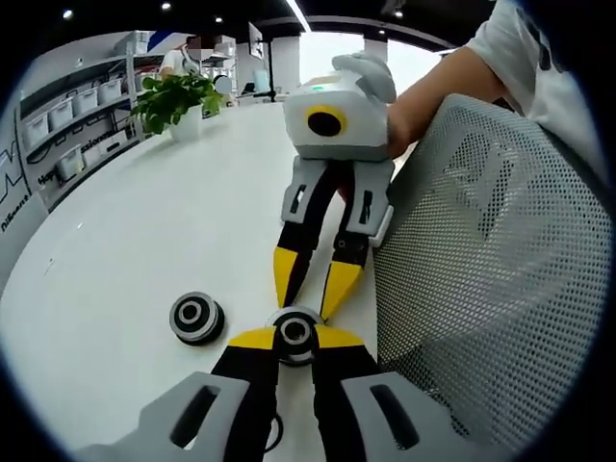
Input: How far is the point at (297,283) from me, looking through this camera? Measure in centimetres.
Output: About 16.2 centimetres
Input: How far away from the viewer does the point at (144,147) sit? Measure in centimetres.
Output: About 69.1 centimetres
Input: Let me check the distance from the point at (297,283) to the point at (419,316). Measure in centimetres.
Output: About 11.0 centimetres
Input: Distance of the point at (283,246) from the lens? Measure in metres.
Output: About 0.160 metres
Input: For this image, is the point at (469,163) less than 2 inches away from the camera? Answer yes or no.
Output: No
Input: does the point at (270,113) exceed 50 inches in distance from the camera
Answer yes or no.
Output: No
